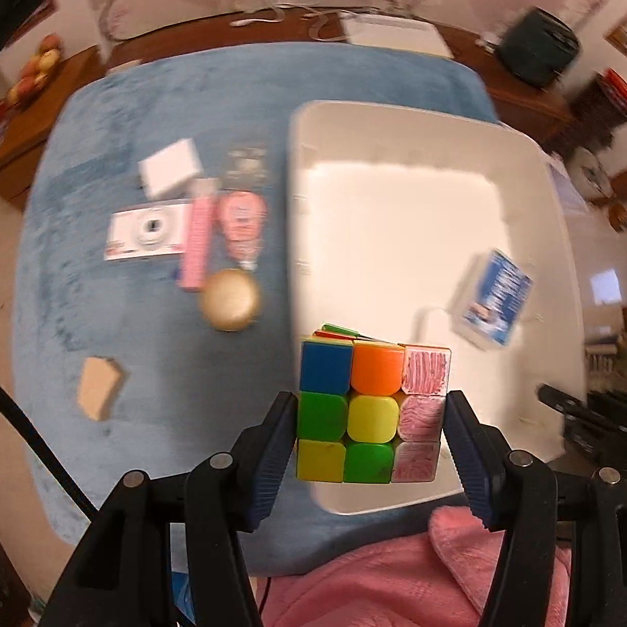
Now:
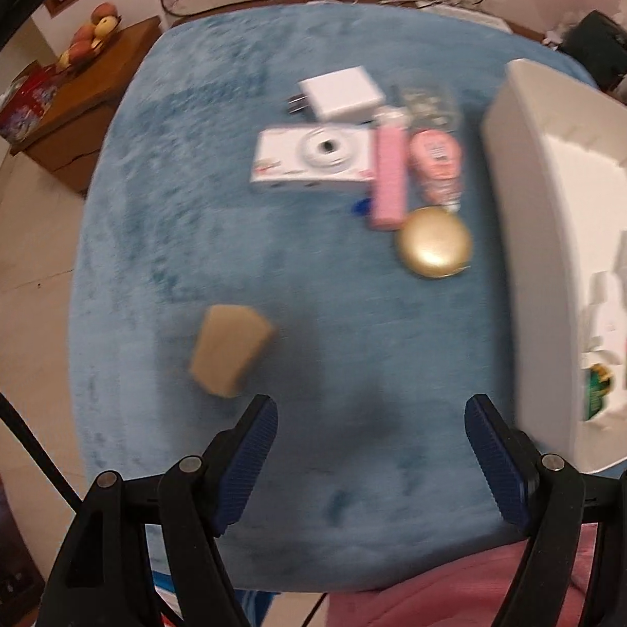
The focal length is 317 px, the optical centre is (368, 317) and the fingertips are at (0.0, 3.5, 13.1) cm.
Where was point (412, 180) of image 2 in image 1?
[221, 244]
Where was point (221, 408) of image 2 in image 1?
[102, 428]
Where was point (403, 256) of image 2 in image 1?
[205, 314]
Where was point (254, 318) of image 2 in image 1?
[109, 367]
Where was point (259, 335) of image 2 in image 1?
[112, 380]
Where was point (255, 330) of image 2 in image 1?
[109, 376]
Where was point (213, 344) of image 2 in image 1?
[88, 385]
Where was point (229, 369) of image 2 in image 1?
[97, 403]
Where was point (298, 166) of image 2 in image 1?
[134, 246]
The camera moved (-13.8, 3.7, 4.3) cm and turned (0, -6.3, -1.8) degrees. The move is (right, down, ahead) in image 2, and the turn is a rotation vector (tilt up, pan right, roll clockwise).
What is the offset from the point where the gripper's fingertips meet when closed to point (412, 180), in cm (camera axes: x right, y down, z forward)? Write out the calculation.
In image 1: (221, 244)
Lens distortion: too large to triangulate
Depth ≈ 23.7 cm
Right of the camera ≈ 3.5 cm
Down from the camera ≈ -11.0 cm
Offset = (right, down, depth) - fingertips = (3.5, -11.0, 23.7) - (0.0, 3.5, 13.1) = (3.5, -14.5, 10.6) cm
Would closing now pinch that exact spot? no
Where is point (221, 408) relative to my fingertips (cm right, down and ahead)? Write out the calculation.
In image 1: (102, 428)
Lens distortion: too large to triangulate
Depth ≈ 20.2 cm
Right of the camera ≈ -10.5 cm
Down from the camera ≈ 6.5 cm
Offset = (right, down, depth) - fingertips = (-10.5, 6.5, 20.2) - (0.0, 3.5, 13.1) = (-10.5, 3.0, 7.1) cm
Would closing now pinch that exact spot? no
